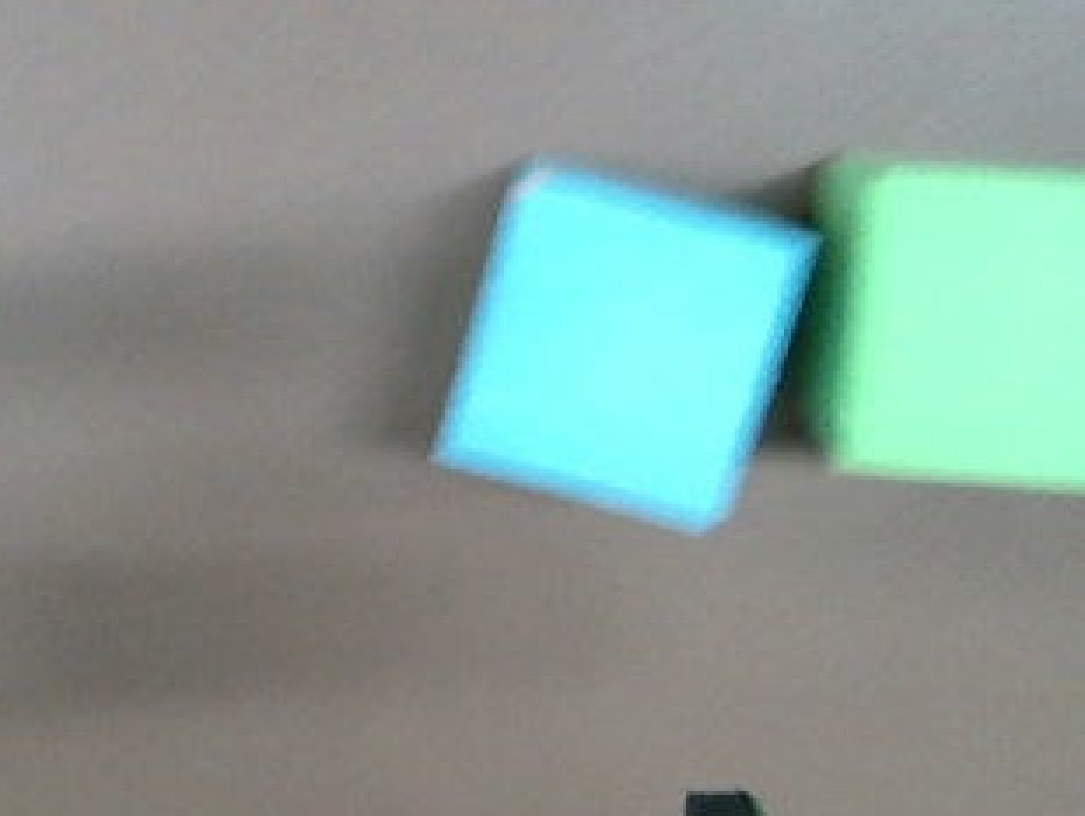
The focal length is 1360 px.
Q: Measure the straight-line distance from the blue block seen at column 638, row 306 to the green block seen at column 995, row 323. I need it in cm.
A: 6.8 centimeters
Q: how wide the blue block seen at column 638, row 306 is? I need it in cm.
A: 6.1 centimeters
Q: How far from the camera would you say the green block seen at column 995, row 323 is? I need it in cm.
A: 26.1 centimeters
